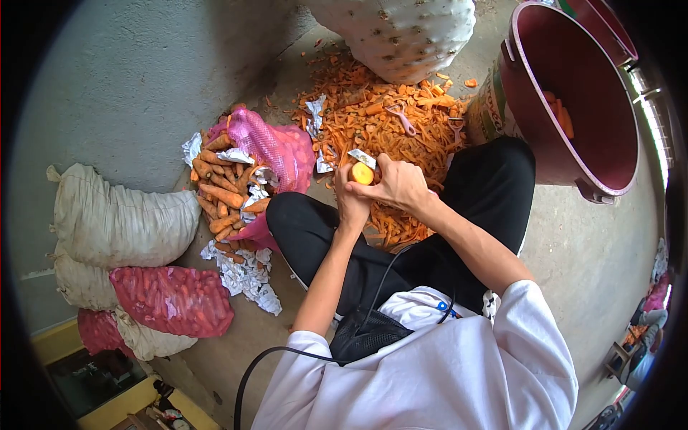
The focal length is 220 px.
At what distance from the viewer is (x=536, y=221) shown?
0.637 m

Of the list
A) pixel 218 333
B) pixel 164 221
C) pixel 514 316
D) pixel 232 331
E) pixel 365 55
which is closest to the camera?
pixel 514 316

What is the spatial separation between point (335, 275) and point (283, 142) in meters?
0.438

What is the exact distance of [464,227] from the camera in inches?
12.07

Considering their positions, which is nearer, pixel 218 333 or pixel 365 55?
pixel 365 55

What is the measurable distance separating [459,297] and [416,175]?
0.229 metres

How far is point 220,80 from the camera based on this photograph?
0.742 m

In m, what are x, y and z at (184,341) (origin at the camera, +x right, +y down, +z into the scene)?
(-1.008, 0.787, 0.937)

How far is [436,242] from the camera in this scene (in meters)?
0.372

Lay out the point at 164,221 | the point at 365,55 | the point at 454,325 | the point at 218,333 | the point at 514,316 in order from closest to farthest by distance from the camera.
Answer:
the point at 514,316
the point at 454,325
the point at 365,55
the point at 164,221
the point at 218,333

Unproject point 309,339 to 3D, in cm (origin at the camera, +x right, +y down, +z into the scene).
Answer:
(-5.9, 20.6, 32.2)

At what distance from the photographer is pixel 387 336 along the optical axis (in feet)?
0.995

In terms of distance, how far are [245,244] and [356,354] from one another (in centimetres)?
77.5

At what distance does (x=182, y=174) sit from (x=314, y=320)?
3.975ft

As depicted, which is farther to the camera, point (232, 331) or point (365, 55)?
point (232, 331)

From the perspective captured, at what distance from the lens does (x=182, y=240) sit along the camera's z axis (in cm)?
85.3

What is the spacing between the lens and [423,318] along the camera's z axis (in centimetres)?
34.0

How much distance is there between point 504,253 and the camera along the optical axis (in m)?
0.268

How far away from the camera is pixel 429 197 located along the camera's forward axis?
0.336 meters

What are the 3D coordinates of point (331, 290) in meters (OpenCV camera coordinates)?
(-0.025, 0.134, 0.382)

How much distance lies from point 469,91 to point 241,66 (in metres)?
0.974

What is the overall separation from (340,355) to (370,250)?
218 mm

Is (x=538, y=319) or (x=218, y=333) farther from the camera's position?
(x=218, y=333)
